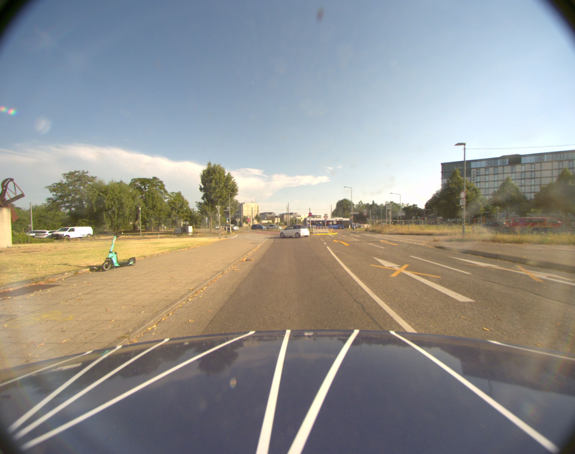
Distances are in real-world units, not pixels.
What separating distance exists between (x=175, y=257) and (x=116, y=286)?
465cm

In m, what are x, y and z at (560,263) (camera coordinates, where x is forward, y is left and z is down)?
(6.54, -8.81, 1.12)

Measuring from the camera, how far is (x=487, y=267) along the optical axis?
22.8 ft

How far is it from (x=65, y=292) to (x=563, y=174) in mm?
79046

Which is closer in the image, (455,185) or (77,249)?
(77,249)

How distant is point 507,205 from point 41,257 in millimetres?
74146

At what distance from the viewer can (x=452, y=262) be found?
7.68 metres

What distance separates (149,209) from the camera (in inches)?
1601

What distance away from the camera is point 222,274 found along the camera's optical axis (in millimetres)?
6756

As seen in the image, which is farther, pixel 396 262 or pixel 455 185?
pixel 455 185

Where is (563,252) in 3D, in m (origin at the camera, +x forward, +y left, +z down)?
(9.25, -12.58, 1.05)

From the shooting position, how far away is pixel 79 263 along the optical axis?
7.96 m

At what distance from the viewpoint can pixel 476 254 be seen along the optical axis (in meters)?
8.77

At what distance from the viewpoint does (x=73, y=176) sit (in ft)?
134

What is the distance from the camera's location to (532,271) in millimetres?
6317

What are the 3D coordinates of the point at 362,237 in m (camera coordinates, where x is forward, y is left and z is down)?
(22.35, -8.17, 0.90)

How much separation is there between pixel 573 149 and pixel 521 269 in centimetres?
13110

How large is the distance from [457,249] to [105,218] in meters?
51.6

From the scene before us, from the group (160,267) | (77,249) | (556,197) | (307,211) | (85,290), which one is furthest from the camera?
(556,197)

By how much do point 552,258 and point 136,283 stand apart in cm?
1425

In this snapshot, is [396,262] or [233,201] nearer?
[396,262]

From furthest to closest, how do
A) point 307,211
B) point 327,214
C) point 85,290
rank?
1. point 327,214
2. point 307,211
3. point 85,290

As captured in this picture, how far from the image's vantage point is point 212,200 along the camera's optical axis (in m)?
35.4
